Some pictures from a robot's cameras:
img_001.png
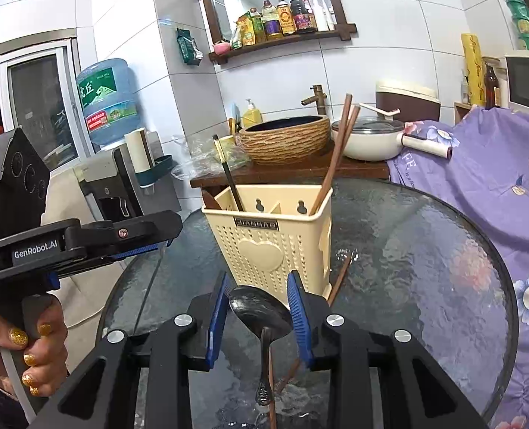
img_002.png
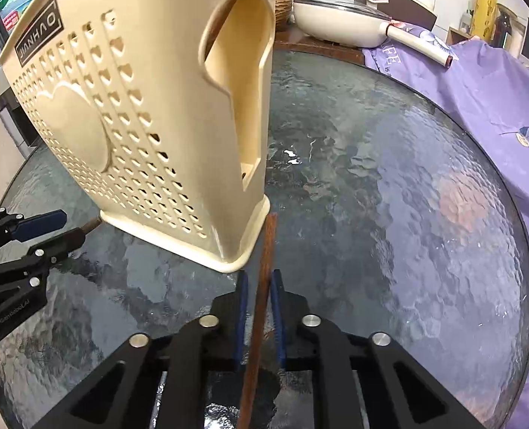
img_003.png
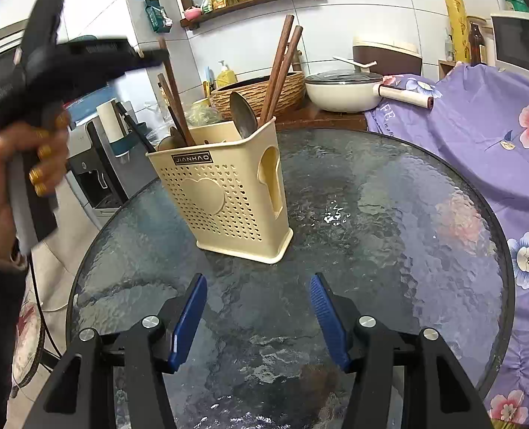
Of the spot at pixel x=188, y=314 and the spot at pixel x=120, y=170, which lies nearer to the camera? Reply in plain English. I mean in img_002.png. It's the spot at pixel x=120, y=170.
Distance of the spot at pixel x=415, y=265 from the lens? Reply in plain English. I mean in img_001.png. It's about 30.3 cm away.
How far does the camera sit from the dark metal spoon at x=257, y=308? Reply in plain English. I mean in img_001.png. Its depth is about 11.9 cm.
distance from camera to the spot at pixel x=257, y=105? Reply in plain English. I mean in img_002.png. Close to 8.6 cm.
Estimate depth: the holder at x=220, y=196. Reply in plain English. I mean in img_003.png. 22.7 cm or so.
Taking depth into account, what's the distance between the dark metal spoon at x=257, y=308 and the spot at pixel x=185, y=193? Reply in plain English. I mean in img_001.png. About 104.5 cm, straight-line.
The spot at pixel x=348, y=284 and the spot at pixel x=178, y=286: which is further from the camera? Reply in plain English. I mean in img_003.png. The spot at pixel x=178, y=286 is more distant.
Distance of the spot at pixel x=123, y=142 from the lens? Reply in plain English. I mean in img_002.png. Estimated at 6.2 cm.
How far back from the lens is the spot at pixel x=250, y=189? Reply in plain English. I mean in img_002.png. It's about 10.9 cm away.
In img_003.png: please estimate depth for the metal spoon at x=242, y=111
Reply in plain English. The depth is 21.2 cm.
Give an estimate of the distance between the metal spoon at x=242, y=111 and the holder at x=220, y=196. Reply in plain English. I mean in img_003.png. Approximately 9.0 cm.
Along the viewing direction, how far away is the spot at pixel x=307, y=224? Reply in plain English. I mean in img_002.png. I'd say 15.4 cm.
